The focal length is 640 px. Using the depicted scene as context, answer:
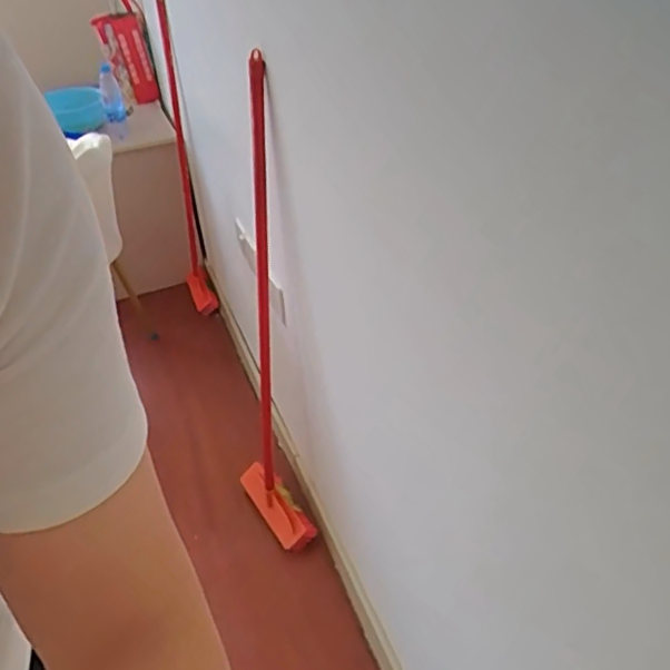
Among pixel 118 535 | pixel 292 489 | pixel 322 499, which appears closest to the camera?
pixel 118 535

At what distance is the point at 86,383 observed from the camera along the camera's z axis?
0.862ft

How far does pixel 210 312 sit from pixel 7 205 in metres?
2.10

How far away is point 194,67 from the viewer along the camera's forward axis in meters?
1.72

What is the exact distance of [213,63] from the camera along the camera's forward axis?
162.2cm

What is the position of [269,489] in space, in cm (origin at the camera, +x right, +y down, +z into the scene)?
(-15.3, 36.1, 149.6)

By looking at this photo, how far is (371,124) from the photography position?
32.47 inches

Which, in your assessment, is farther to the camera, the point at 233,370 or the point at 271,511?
the point at 233,370

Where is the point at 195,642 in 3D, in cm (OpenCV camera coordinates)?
(-6.7, 14.7, 30.6)

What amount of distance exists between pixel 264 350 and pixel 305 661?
2.076 ft

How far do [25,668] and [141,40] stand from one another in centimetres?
225.3

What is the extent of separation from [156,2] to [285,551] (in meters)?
1.49

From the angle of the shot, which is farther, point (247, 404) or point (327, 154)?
point (247, 404)

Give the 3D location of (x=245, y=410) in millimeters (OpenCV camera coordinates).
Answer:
(-256, 215, 1825)

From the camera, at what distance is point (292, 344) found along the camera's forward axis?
4.352 ft

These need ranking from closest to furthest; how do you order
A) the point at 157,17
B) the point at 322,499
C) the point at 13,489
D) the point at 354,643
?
the point at 13,489 < the point at 354,643 < the point at 322,499 < the point at 157,17

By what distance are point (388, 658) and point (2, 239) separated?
1196 mm

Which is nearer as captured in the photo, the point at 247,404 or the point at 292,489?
the point at 292,489

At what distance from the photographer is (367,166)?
0.87m

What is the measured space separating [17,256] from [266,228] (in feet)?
3.06

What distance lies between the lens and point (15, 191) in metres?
0.21

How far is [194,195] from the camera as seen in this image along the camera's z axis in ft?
7.26

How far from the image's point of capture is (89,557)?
0.28m
